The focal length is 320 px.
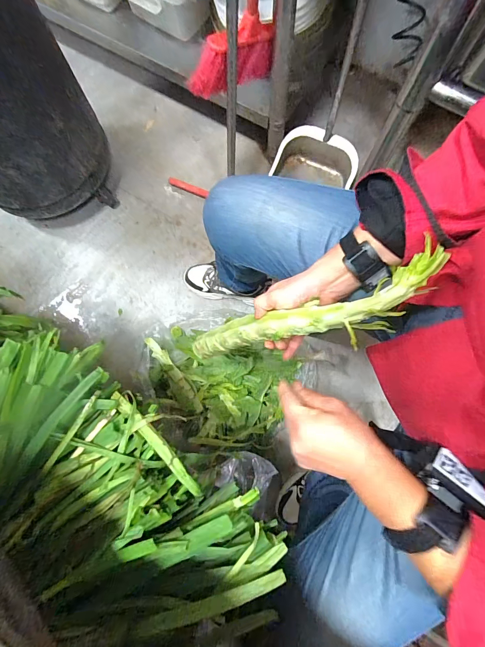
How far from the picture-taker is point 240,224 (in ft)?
1.48

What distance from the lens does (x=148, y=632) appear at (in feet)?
1.01

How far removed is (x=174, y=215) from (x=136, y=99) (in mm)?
459

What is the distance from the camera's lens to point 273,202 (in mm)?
432

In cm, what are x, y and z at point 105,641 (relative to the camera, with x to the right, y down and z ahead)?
(-13.0, 30.1, 30.2)

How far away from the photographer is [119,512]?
1.053 feet

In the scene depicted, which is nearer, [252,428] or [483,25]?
[483,25]

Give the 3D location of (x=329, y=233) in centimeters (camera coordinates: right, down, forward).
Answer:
(11.6, -12.0, 42.4)

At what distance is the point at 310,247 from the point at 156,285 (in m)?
0.66

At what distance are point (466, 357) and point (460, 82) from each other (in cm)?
41.2

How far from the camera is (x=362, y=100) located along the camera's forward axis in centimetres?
114.2

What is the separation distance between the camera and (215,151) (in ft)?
3.53

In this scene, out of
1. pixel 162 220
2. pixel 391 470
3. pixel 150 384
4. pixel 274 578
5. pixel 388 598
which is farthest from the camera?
pixel 162 220

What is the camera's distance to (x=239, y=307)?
95.3cm

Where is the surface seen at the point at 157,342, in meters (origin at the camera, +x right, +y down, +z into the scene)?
(-0.228, 0.050, 0.855)

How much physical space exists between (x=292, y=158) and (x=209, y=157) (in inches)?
10.93

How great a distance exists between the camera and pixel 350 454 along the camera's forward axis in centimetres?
31.3

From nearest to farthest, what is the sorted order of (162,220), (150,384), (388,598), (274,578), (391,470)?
(391,470) < (274,578) < (388,598) < (150,384) < (162,220)

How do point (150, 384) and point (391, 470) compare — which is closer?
point (391, 470)

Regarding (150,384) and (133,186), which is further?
(133,186)

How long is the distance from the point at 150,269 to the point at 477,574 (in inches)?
37.76

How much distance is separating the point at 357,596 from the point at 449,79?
0.69m

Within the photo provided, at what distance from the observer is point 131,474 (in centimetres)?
33.1
